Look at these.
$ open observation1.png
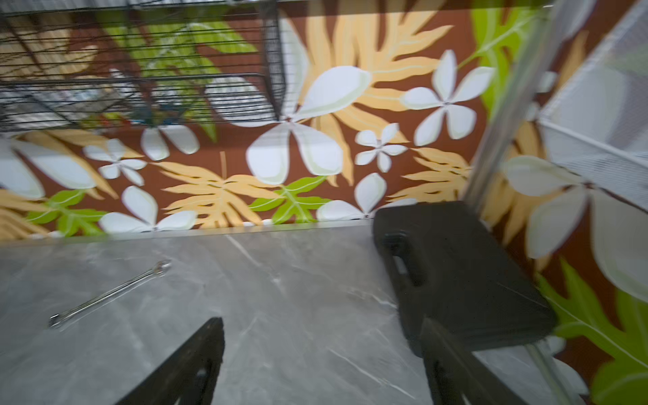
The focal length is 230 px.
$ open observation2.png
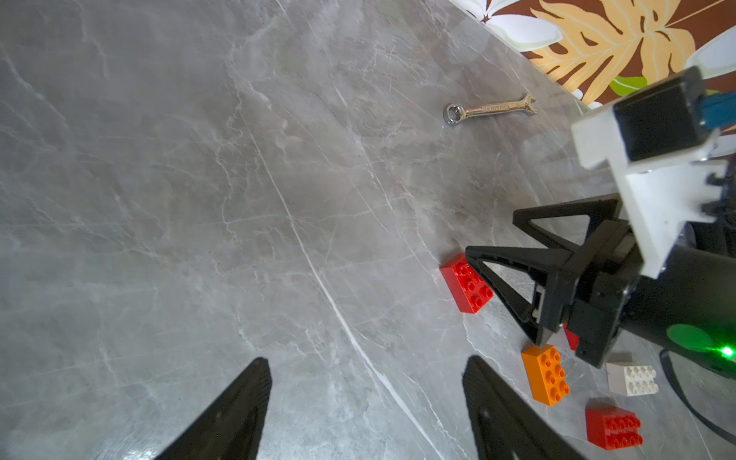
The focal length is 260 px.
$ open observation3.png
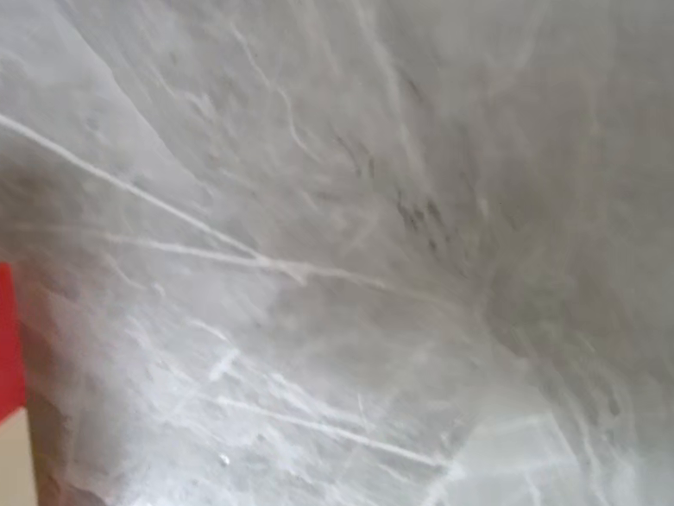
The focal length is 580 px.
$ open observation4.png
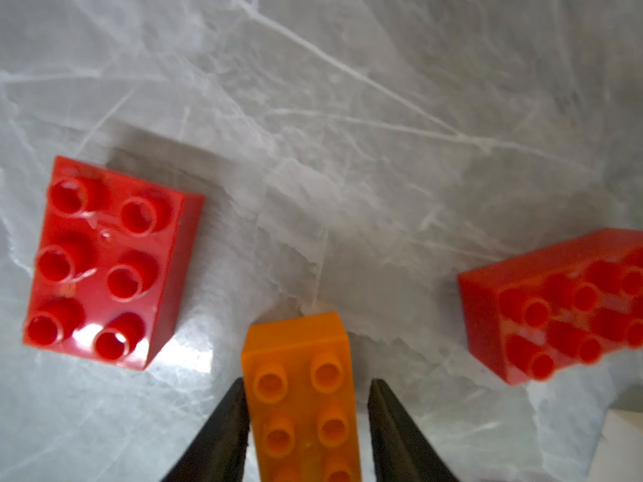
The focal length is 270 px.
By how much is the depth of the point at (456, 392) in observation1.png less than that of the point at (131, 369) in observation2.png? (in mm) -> 89 mm
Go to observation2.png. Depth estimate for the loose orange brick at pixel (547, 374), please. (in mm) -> 275 mm
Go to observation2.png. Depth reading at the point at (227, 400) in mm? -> 73 mm
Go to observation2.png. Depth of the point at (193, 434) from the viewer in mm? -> 62 mm
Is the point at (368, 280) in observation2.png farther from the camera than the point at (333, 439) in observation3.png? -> yep
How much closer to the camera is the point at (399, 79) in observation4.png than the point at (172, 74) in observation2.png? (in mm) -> 111 mm
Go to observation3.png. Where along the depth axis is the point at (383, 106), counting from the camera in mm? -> 150 mm
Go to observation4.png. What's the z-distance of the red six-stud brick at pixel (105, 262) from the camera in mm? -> 68 mm
